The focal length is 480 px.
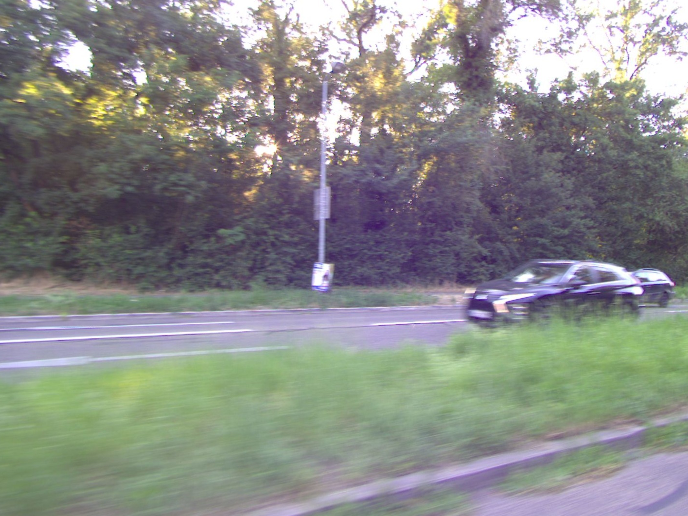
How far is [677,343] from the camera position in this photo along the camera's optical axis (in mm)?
6045

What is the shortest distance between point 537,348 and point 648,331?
199cm

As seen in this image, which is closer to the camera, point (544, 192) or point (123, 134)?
point (123, 134)

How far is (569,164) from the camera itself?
28.5 meters

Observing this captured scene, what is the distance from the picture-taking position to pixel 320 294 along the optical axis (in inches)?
601

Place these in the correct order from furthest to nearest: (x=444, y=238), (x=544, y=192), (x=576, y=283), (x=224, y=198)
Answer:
(x=544, y=192) > (x=444, y=238) > (x=224, y=198) > (x=576, y=283)

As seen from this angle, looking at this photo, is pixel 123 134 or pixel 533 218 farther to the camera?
pixel 533 218

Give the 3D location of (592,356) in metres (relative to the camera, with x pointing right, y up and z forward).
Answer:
(2.91, -1.10, 5.41)

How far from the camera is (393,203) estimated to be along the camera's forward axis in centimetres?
2138

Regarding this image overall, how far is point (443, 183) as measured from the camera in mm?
20386

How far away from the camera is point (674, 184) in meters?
28.2

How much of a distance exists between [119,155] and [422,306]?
10.6 meters

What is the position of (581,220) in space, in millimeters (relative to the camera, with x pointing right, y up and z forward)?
(13149, 2003, 25652)

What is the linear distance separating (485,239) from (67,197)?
18.7 meters

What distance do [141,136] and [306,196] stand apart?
20.4 feet

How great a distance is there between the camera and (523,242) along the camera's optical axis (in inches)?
1006

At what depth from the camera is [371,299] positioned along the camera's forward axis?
51.4ft

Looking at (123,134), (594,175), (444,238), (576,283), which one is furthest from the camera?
(594,175)

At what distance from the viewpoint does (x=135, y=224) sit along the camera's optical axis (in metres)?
19.8

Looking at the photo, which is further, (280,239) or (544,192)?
(544,192)

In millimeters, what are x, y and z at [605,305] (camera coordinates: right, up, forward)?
(4374, -769, 7749)

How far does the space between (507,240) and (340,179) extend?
11.1 meters

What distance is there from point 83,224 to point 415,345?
1485cm
